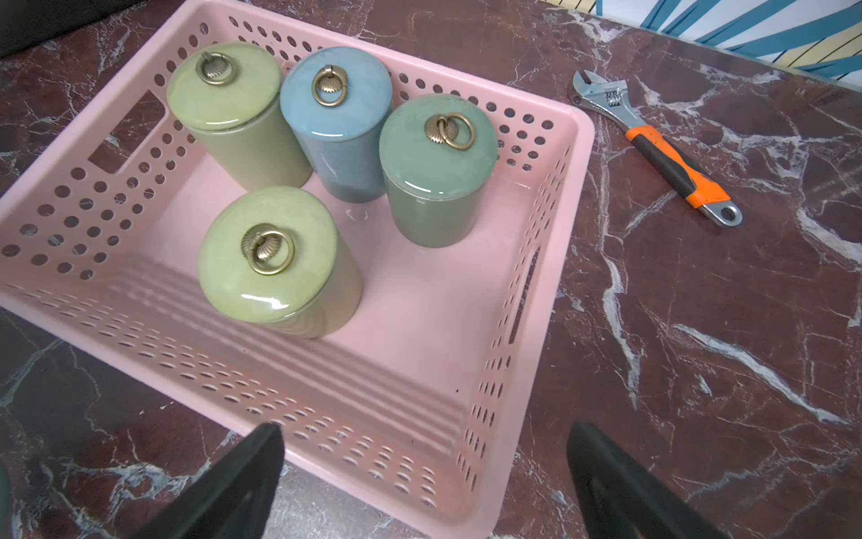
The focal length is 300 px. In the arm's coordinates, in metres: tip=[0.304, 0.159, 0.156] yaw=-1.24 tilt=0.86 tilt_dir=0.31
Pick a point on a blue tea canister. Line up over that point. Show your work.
Blue tea canister: at (336, 88)
Where the gripper would land: (420, 416)
Gap right in the picture ≈ -0.058 m
Gap up in the picture ≈ 0.190 m
Picture right, in the arm's axes = (cos(yaw), sin(yaw)) = (cos(-1.24), sin(-1.24)) = (0.325, -0.946)
Picture up, in the arm's axes = (-sin(yaw), cos(yaw)) = (0.946, 0.325)
Move = gap right * picture right + gap up * picture up = -0.058 * (0.325, -0.946) + 0.190 * (0.946, 0.325) = (0.161, 0.117) m
Goal = tip + move = (0.304, 0.159) + (0.161, 0.117) = (0.465, 0.276) m
Length of the move = sqrt(0.161^2 + 0.117^2) = 0.199 m
Already lined up (within 0.02 m)? 0.199 >= 0.02, so no
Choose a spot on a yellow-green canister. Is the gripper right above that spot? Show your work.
Yellow-green canister: at (279, 277)
Where the gripper would land: (420, 416)
Gap right in the picture ≈ -0.077 m
Gap up in the picture ≈ 0.066 m
Picture right, in the arm's axes = (cos(yaw), sin(yaw)) = (cos(-1.24), sin(-1.24)) = (0.325, -0.946)
Picture up, in the arm's axes = (-sin(yaw), cos(yaw)) = (0.946, 0.325)
Move = gap right * picture right + gap up * picture up = -0.077 * (0.325, -0.946) + 0.066 * (0.946, 0.325) = (0.037, 0.094) m
Goal = tip + move = (0.304, 0.159) + (0.037, 0.094) = (0.341, 0.253) m
Length of the move = sqrt(0.037^2 + 0.094^2) = 0.101 m
Lined up (within 0.02 m)? 0.101 >= 0.02, so no
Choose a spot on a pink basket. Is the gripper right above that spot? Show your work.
Pink basket: at (396, 403)
Where the gripper would land: (420, 416)
Gap right in the picture ≈ -0.017 m
Gap up in the picture ≈ 0.009 m
Picture right, in the arm's axes = (cos(yaw), sin(yaw)) = (cos(-1.24), sin(-1.24)) = (0.325, -0.946)
Picture up, in the arm's axes = (-sin(yaw), cos(yaw)) = (0.946, 0.325)
Move = gap right * picture right + gap up * picture up = -0.017 * (0.325, -0.946) + 0.009 * (0.946, 0.325) = (0.003, 0.019) m
Goal = tip + move = (0.304, 0.159) + (0.003, 0.019) = (0.307, 0.178) m
Length of the move = sqrt(0.003^2 + 0.019^2) = 0.019 m
Lined up (within 0.02 m)? 0.019 < 0.02, so yes
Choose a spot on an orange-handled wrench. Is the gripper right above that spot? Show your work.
Orange-handled wrench: at (600, 96)
Where the gripper would land: (420, 416)
Gap right in the picture ≈ 0.185 m
Gap up in the picture ≈ 0.283 m
Picture right, in the arm's axes = (cos(yaw), sin(yaw)) = (cos(-1.24), sin(-1.24)) = (0.325, -0.946)
Picture up, in the arm's axes = (-sin(yaw), cos(yaw)) = (0.946, 0.325)
Move = gap right * picture right + gap up * picture up = 0.185 * (0.325, -0.946) + 0.283 * (0.946, 0.325) = (0.328, -0.083) m
Goal = tip + move = (0.304, 0.159) + (0.328, -0.083) = (0.632, 0.076) m
Length of the move = sqrt(0.328^2 + (-0.083)^2) = 0.338 m
Lined up (within 0.02 m)? 0.338 >= 0.02, so no
